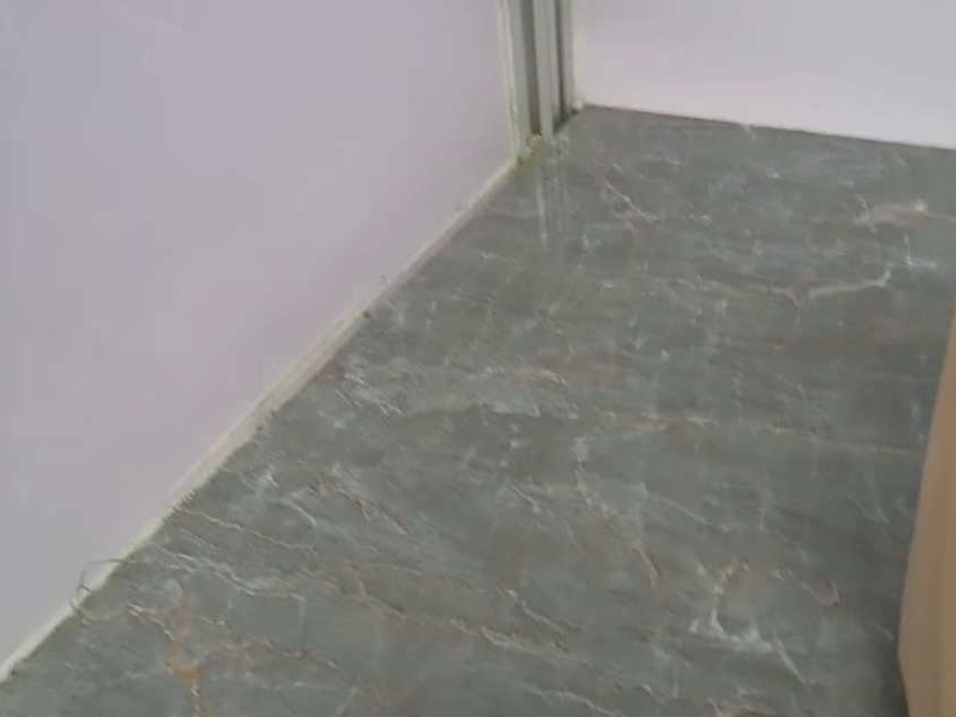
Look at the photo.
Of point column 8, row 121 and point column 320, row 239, point column 8, row 121 is higher.
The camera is 22cm above the work surface.
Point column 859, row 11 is 5cm above the work surface.
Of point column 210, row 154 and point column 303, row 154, point column 303, row 154 is lower.
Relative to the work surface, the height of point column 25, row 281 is 9cm.
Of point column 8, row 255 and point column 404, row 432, point column 8, row 255 is higher.
